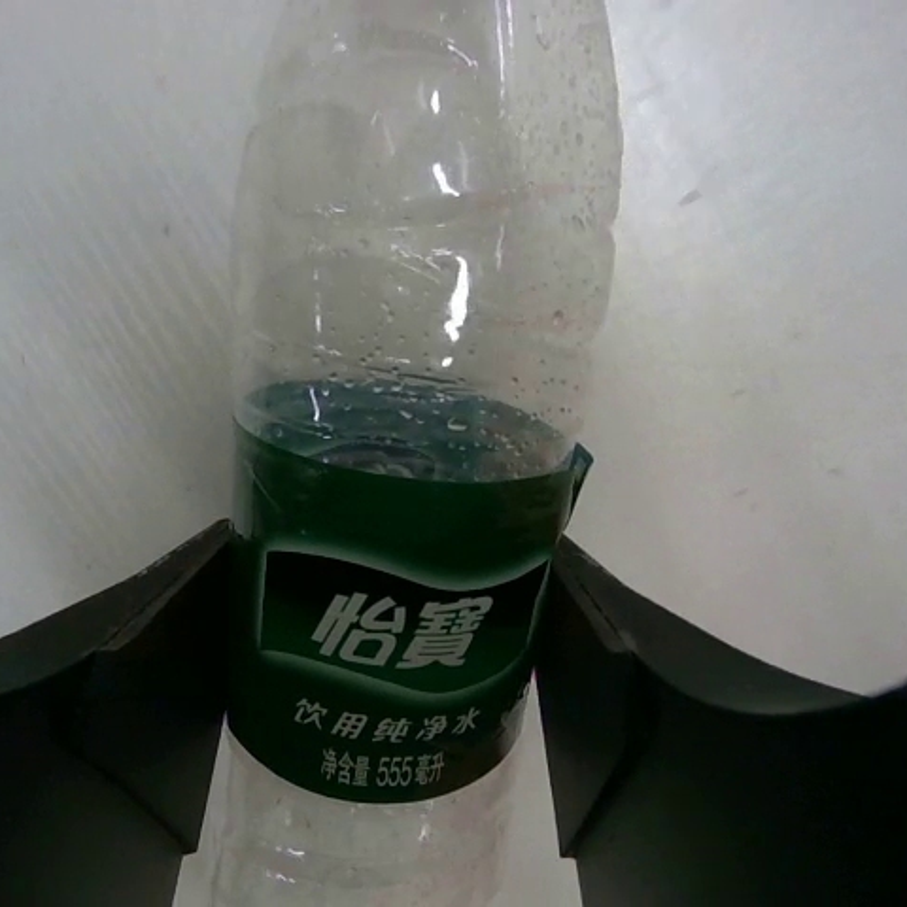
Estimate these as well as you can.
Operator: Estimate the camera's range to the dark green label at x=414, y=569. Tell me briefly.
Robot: Close to 10.5 centimeters.
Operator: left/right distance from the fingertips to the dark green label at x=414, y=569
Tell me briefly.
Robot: Maybe 0.6 centimeters right.
